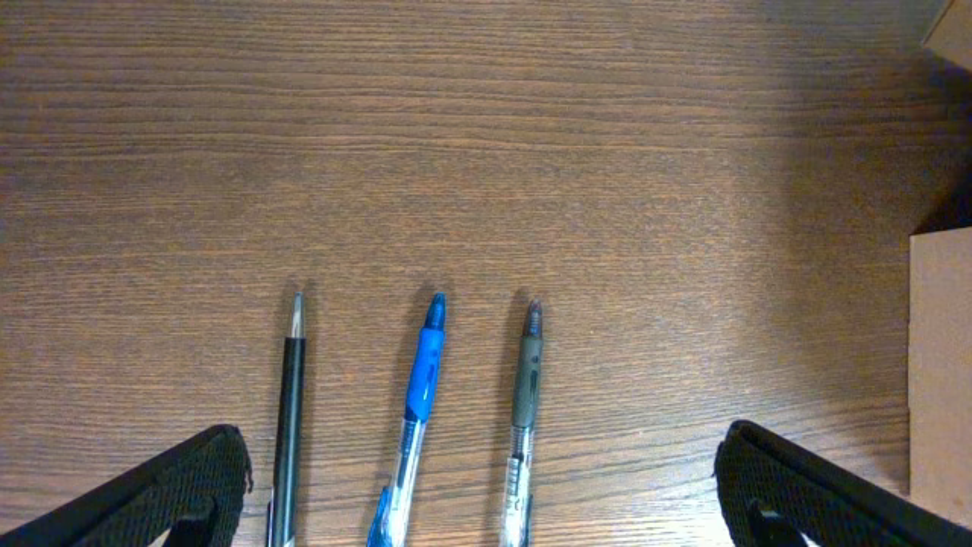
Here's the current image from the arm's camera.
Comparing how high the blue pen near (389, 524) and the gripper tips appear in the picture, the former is lower.
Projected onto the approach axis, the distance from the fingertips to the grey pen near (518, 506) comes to 0.082 m.
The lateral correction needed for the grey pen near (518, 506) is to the right.
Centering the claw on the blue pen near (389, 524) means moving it 0.042 m to the left and 0.122 m down.
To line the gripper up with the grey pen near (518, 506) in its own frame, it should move 0.015 m to the right and 0.119 m down.
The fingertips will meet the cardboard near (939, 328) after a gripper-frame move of 0.217 m to the right, 0.054 m down and 0.129 m forward.
